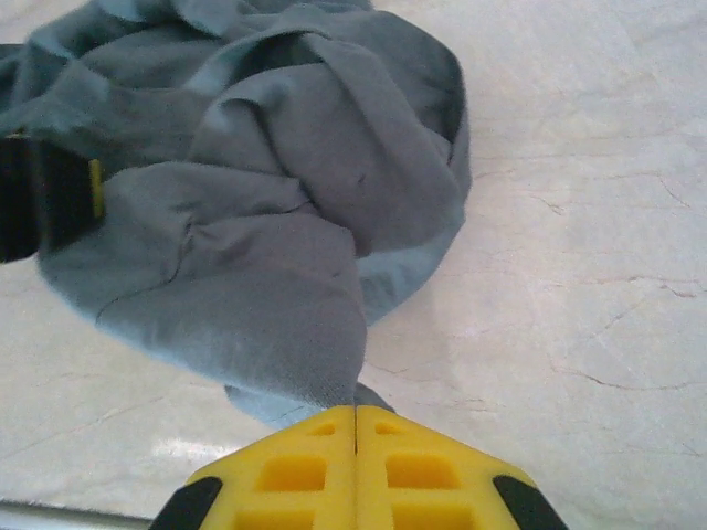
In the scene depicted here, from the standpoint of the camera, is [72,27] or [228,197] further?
[72,27]

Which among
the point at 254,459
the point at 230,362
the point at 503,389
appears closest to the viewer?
the point at 254,459

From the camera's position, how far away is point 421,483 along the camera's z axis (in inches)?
2.85

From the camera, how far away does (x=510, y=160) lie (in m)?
0.283

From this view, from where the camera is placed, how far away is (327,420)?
0.273 ft

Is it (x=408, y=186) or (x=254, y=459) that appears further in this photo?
(x=408, y=186)

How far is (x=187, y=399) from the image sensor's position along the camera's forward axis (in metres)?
0.299

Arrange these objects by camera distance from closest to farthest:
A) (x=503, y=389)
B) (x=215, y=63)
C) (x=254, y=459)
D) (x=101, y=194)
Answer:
(x=254, y=459) → (x=215, y=63) → (x=101, y=194) → (x=503, y=389)

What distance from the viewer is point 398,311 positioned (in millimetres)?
285

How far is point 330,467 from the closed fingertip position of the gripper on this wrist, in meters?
0.026

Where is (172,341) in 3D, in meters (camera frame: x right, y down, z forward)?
(-0.074, 0.032, 0.183)

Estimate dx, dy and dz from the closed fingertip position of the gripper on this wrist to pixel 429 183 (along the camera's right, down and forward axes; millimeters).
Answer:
(35, -73, 106)

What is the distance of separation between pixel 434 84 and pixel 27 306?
32.9 cm

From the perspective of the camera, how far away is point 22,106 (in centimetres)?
29.2

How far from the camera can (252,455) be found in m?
0.070

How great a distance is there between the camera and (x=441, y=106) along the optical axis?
0.254 metres

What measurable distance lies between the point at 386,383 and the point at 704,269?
207 millimetres

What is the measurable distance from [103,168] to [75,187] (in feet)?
0.113

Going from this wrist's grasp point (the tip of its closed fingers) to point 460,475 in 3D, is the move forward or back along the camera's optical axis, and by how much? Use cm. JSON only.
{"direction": "back", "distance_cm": 2.9}

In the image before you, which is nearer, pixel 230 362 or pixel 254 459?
pixel 254 459

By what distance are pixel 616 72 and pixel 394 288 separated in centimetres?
20.5

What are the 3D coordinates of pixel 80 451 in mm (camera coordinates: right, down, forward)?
(-191, 132, 307)

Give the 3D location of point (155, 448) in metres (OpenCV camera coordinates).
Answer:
(-0.134, 0.127, 0.299)

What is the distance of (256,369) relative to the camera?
160 millimetres

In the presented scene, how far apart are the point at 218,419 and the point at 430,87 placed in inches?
9.97

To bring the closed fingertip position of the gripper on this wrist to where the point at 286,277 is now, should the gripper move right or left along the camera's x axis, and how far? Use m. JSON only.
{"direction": "left", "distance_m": 0.028}
